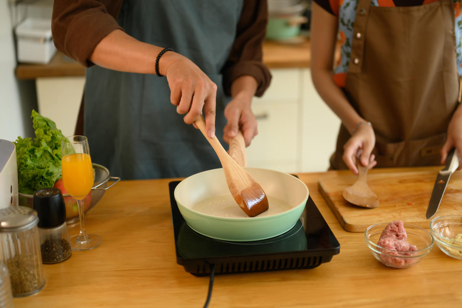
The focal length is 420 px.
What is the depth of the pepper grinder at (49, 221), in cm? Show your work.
Opposite edges: (45, 188), (58, 262)
Physical size: about 13.6 cm
Size in pixels = sqrt((58 - 45)^2 + (262 - 188)^2) = 75 px
Depth = focal length * physical size / size in pixels = 420 * 13.6 / 75 = 76.2 cm
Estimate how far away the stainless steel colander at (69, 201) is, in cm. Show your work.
Opposite edges: (19, 205), (108, 169)
Physical size: about 20.1 cm
Size in pixels = sqrt((108 - 19)^2 + (205 - 169)^2) = 96 px
Depth = focal length * physical size / size in pixels = 420 * 20.1 / 96 = 87.9 cm
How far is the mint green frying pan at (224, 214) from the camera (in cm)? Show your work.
Opposite edges: (173, 195), (308, 195)
Physical size: about 27.7 cm
Size in pixels = 308 - 173 = 135 px
Depth = focal length * physical size / size in pixels = 420 * 27.7 / 135 = 86.2 cm
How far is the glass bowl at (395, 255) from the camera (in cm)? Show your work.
Opposite edges: (365, 241), (433, 244)
Physical size: about 12.3 cm
Size in pixels = sqrt((433 - 365)^2 + (244 - 241)^2) = 68 px
Depth = focal length * physical size / size in pixels = 420 * 12.3 / 68 = 76.0 cm
